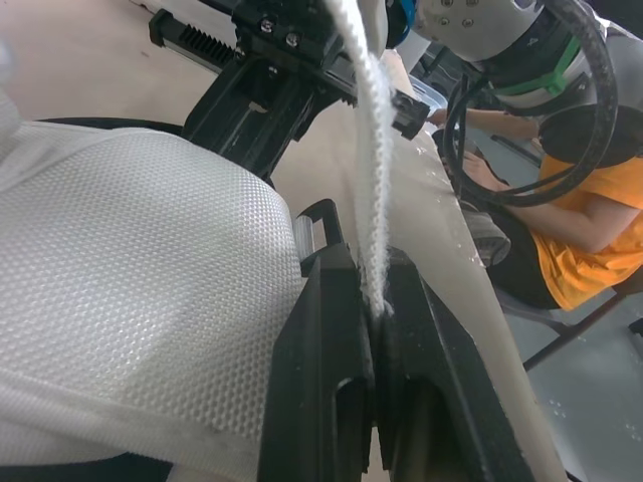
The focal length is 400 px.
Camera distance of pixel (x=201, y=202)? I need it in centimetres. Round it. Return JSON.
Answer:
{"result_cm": 10}
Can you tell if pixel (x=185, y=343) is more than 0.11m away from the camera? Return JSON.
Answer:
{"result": false}
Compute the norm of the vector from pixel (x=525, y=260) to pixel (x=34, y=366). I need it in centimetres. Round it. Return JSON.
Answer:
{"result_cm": 100}
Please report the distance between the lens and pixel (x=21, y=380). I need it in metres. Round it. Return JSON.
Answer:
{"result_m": 0.06}
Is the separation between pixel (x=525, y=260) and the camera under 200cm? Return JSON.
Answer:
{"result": true}
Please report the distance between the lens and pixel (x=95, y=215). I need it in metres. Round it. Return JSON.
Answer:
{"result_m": 0.09}
